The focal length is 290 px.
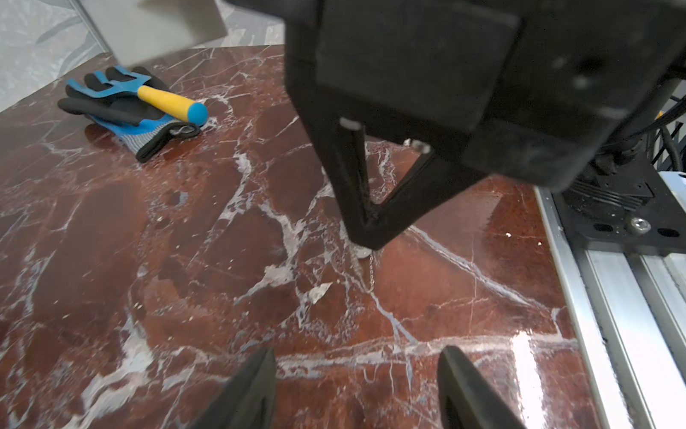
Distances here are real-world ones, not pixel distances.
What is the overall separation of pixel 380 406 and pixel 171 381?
0.120 meters

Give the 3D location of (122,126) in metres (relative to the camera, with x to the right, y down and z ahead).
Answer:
(-0.266, -0.100, 0.355)

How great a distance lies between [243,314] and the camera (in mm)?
193

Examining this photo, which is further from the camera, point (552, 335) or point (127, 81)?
point (127, 81)

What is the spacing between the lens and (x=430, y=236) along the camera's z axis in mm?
207

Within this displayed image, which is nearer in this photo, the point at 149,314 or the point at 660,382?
the point at 660,382

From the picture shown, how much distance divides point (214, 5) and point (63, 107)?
417 millimetres

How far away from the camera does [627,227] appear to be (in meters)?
0.174

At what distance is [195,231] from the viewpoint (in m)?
0.243

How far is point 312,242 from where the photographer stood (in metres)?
0.220

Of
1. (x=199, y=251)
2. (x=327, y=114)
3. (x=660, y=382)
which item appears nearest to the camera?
(x=327, y=114)

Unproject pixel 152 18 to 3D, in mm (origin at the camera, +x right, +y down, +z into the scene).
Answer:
(-56, -54, 85)

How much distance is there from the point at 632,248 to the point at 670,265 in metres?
0.020

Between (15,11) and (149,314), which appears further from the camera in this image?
(15,11)

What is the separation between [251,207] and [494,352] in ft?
0.661

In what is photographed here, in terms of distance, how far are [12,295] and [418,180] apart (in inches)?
12.22

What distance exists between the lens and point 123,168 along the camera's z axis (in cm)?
31.5

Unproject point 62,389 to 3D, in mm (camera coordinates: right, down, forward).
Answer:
(-164, 95, 182)

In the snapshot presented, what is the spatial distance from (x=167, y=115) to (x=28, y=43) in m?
0.391

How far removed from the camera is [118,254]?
240 millimetres

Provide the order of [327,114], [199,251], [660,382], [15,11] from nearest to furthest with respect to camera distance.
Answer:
[327,114] → [660,382] → [199,251] → [15,11]

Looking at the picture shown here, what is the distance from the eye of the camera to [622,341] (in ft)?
0.493

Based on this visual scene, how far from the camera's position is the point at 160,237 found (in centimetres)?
24.5
